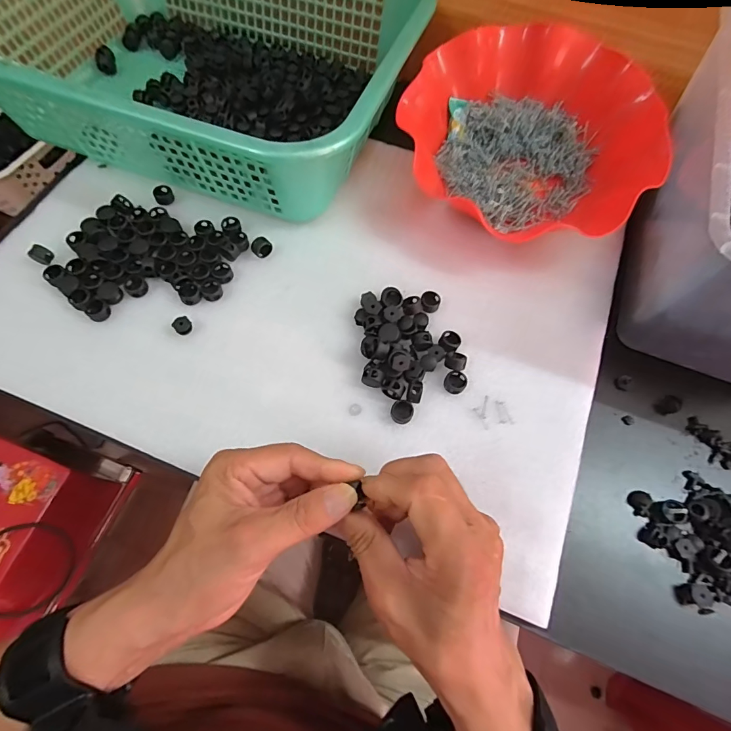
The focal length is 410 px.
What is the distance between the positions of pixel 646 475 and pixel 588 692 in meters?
0.896

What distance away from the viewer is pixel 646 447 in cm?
33.3

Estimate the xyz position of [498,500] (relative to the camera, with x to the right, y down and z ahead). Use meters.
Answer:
(0.096, 0.097, 0.299)

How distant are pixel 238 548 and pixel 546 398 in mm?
249

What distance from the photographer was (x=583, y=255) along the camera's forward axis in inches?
15.10

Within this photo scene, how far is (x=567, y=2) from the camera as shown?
0.491 meters

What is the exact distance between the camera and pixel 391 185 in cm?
41.4

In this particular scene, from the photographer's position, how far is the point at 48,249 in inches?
14.03

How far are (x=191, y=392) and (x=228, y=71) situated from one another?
359mm

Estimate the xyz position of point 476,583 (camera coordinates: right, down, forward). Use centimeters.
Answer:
(5.2, 10.2, 19.4)

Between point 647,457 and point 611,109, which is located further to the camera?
point 611,109

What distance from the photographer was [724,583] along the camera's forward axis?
0.288m

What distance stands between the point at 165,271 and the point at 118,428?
137mm

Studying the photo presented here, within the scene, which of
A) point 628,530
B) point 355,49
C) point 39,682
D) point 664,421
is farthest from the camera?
point 355,49

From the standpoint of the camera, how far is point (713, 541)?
297mm

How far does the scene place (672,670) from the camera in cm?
27.2

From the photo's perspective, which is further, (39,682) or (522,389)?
(522,389)

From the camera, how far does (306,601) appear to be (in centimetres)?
45.6

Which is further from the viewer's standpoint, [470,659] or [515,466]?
[515,466]

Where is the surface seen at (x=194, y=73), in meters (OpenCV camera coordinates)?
(-0.187, -0.319, 0.452)

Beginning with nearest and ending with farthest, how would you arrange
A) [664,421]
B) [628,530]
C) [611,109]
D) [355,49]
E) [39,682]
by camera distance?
[39,682] → [628,530] → [664,421] → [611,109] → [355,49]

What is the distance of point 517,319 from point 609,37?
38.2cm

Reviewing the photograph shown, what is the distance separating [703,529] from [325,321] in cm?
32.4
